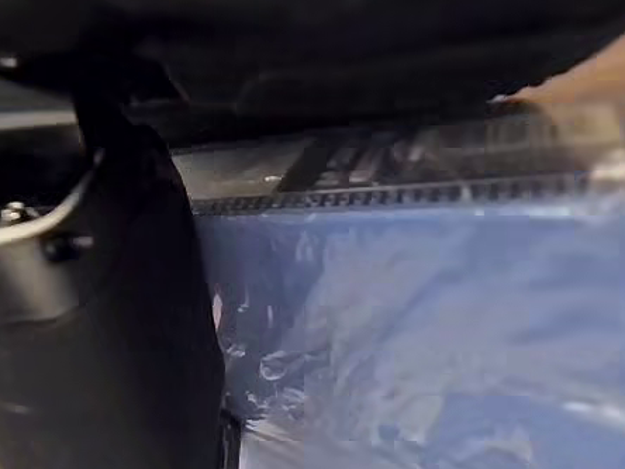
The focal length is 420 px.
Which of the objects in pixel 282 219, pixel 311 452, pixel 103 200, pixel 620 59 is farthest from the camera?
pixel 620 59

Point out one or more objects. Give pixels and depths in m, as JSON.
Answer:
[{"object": "folder", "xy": [484, 379], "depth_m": 0.077}]

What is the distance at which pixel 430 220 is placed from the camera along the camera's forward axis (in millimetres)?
64

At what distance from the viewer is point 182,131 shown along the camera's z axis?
77 millimetres

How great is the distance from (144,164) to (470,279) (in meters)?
0.051

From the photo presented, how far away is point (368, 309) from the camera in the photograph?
0.075m

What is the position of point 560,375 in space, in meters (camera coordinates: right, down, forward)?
(0.040, 0.023, 0.073)

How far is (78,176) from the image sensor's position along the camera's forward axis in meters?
0.049

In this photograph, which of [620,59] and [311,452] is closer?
[311,452]

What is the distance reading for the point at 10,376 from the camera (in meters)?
0.053

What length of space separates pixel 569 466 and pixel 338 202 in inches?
2.62

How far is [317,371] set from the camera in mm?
86

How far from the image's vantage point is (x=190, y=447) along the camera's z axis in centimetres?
7.0

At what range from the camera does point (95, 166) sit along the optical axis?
49 millimetres

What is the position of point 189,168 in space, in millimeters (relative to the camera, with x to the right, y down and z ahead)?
(-25, -14, 85)

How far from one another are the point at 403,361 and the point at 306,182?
3.7 cm

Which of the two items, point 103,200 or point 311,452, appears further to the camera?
point 311,452
